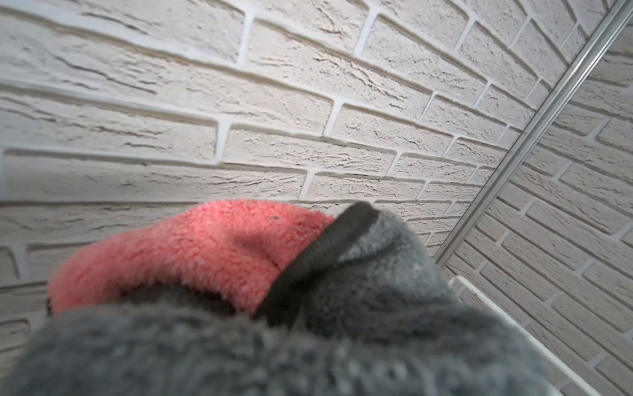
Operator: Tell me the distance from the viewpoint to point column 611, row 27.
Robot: About 59.0 centimeters
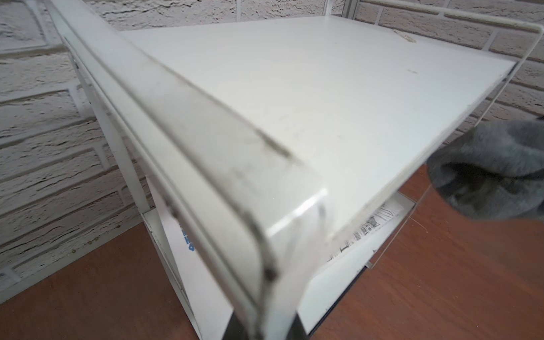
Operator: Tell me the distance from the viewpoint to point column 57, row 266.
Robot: About 37.8 centimeters
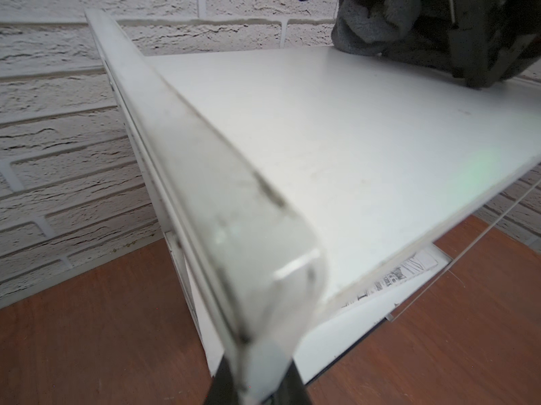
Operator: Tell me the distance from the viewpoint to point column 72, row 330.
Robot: About 33.4 centimeters
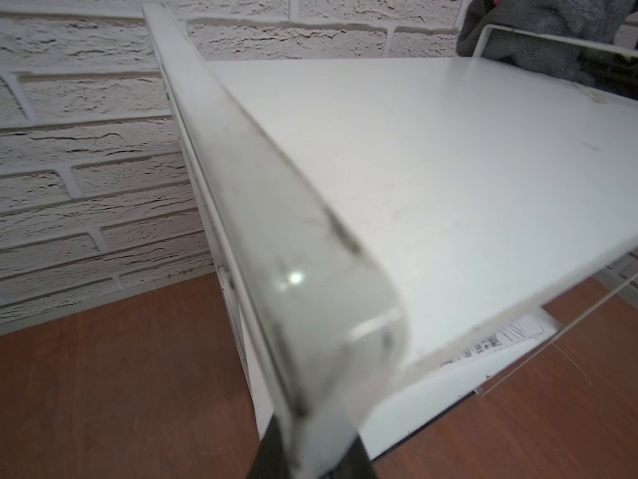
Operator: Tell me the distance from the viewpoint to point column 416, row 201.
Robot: About 7.7 centimeters
